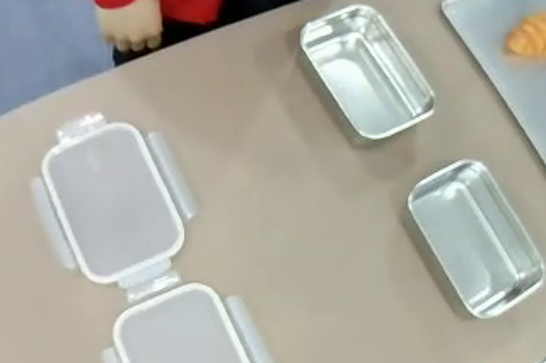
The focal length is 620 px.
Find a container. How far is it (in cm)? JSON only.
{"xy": [365, 75], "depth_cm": 83.4}
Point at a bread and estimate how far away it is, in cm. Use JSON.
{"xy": [543, 33], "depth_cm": 86.7}
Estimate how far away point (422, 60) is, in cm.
86.2
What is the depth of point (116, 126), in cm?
74.9
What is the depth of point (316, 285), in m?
0.736
